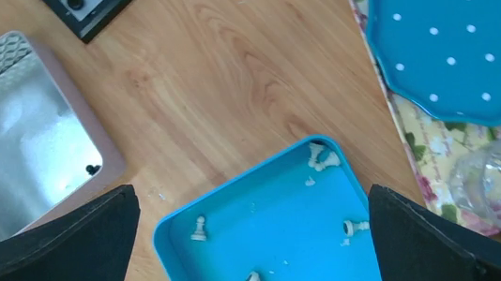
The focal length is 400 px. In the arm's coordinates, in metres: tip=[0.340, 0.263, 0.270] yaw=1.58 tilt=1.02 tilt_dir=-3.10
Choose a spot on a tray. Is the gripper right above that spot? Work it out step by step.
Tray: at (275, 216)
Where the gripper would land: (265, 200)
Gap right in the image ≈ 0.010 m
Gap up in the image ≈ -0.016 m
Image right, in the arm's axes = (cos(yaw), sin(yaw)) = (cos(1.58), sin(1.58)) = (-0.009, 1.000)
Image up, in the arm's axes = (-sin(yaw), cos(yaw)) = (-1.000, -0.009)
Move = gap right · image right + gap up · image up = 0.010 · (-0.009, 1.000) + (-0.016) · (-1.000, -0.009) = (0.016, 0.010) m
Goal = tip + move = (0.340, 0.263) + (0.016, 0.010) = (0.356, 0.273) m
Distance to move = √(0.016² + 0.010²) = 0.019 m
Lined up (within 0.02 m)? 0.019 < 0.02, so yes
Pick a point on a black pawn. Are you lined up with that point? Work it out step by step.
Black pawn: at (76, 1)
Where the gripper would land: (265, 200)
Gap right in the image ≈ -0.195 m
Gap up in the image ≈ 0.206 m
Image right, in the arm's axes = (cos(yaw), sin(yaw)) = (cos(1.58), sin(1.58)) = (-0.009, 1.000)
Image up, in the arm's axes = (-sin(yaw), cos(yaw)) = (-1.000, -0.009)
Move = gap right · image right + gap up · image up = -0.195 · (-0.009, 1.000) + 0.206 · (-1.000, -0.009) = (-0.204, -0.197) m
Goal = tip + move = (0.340, 0.263) + (-0.204, -0.197) = (0.136, 0.066) m
Distance to move = √((-0.204)² + (-0.197)²) = 0.284 m
Lined up (within 0.02 m)? 0.284 ≥ 0.02, so no
